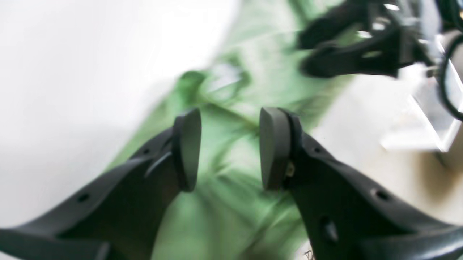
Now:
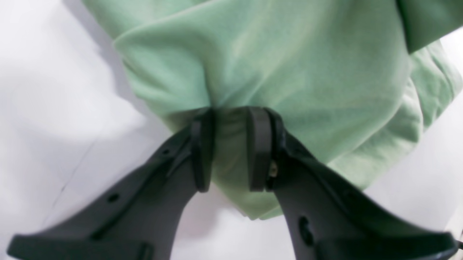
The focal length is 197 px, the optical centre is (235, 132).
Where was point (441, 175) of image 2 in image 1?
[341, 144]
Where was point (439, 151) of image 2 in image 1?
[337, 129]
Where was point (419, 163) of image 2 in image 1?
[323, 136]
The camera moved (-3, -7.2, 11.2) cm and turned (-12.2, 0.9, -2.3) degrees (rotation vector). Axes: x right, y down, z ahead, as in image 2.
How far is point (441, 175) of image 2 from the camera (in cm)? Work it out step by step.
Same point in image 1: (341, 144)
Lens distortion: too large to triangulate
Depth: about 16.4 cm
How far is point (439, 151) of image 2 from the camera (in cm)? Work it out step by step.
Same point in image 1: (337, 129)
Lens distortion: small
Corrected for the turn = (337, 129) rotated by (12.2, -0.9, 2.3) degrees = (336, 91)
Shift in x = 336 - 439 = -103 px
Pixels from centre = 336 - 235 = 101 px
Depth = (focal length * move right - pixels from centre * move ahead) / shift = (197 * (-3) - 101 * 11.2) / (-103) = (-591 - 1131.2) / (-103) = -1722.2 / (-103) = 16.7 cm
